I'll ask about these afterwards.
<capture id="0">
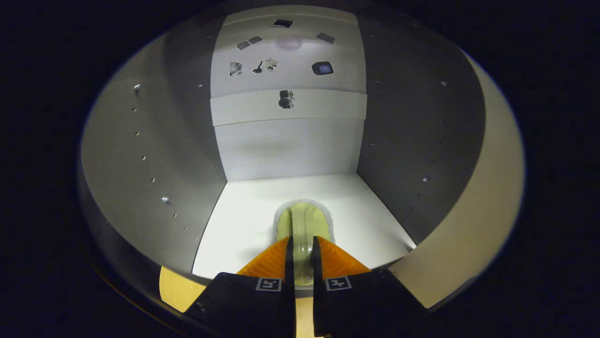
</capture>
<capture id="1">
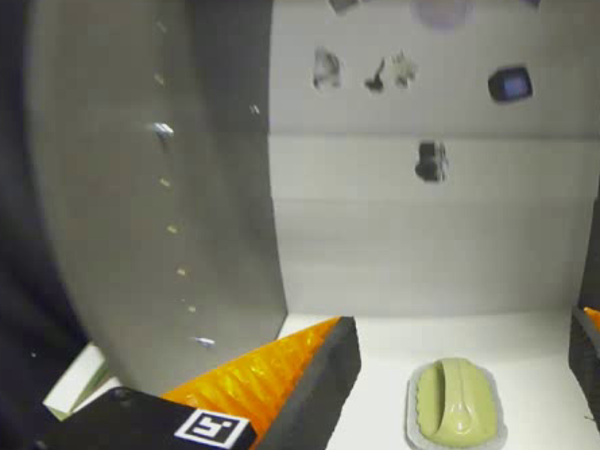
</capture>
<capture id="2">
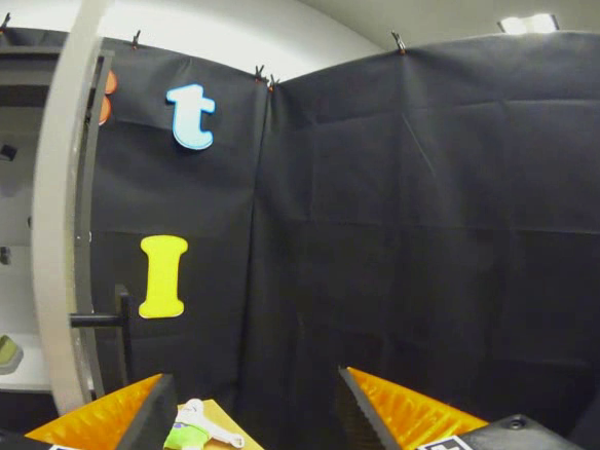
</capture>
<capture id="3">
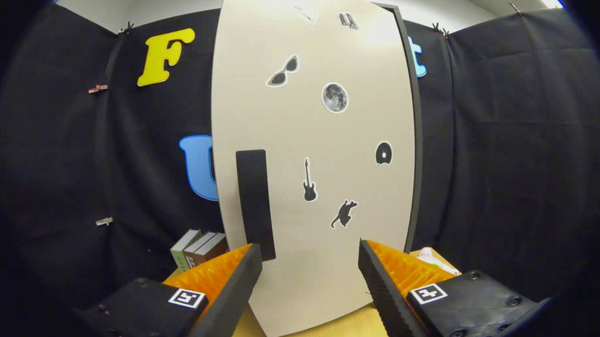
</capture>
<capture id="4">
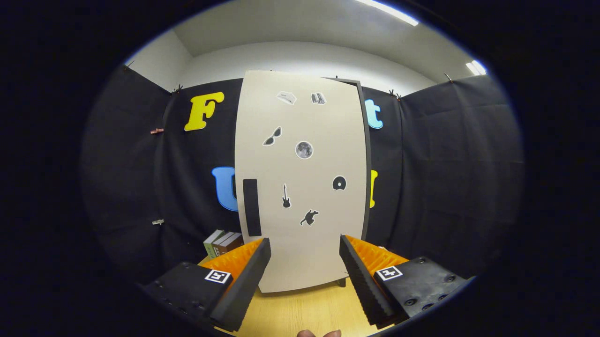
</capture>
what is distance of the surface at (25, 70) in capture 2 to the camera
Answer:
About 35cm.
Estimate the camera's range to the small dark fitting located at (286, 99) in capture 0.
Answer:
About 27cm.
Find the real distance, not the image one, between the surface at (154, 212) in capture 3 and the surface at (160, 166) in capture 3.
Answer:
About 23cm.
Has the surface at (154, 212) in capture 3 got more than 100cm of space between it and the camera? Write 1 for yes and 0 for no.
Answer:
0
